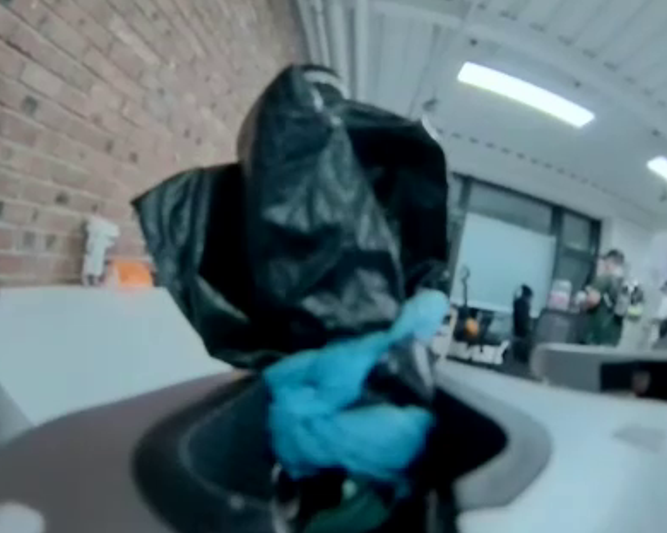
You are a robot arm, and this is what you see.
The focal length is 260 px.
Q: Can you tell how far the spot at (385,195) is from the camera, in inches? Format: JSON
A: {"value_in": 3.7}
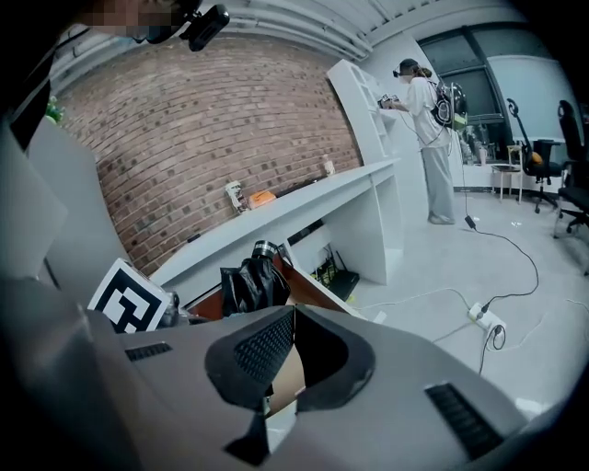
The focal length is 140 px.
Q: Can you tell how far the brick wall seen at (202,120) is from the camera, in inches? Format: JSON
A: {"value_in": 23.6}
